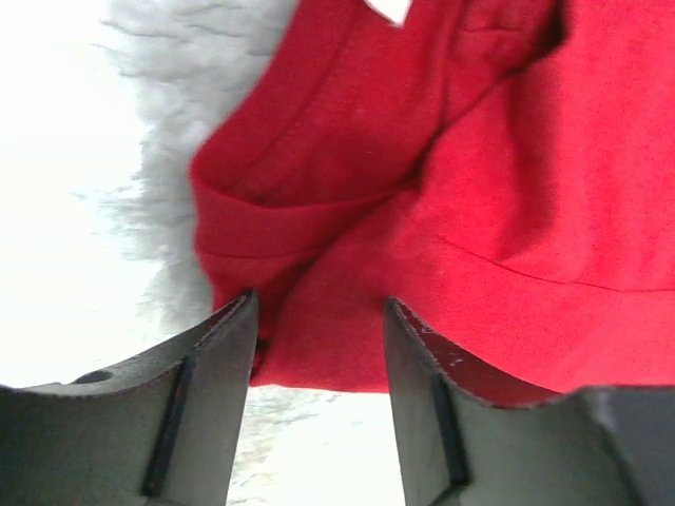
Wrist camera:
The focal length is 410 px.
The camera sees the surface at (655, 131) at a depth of 149 mm.
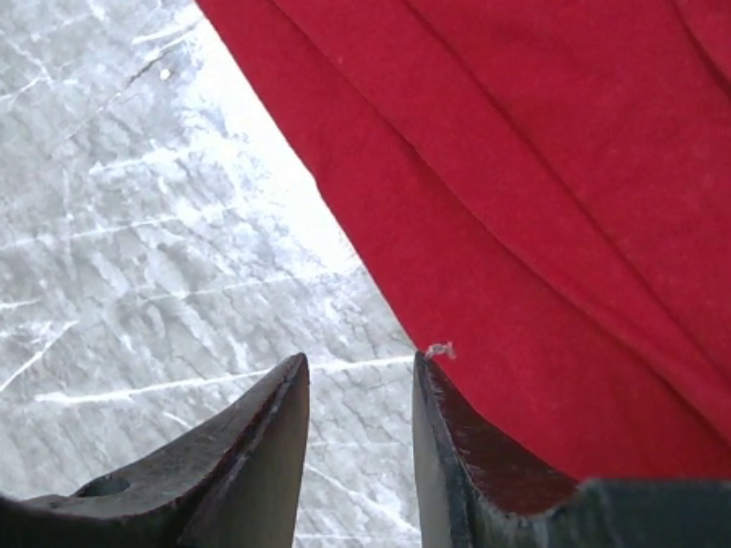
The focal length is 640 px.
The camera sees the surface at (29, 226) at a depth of 320 mm.
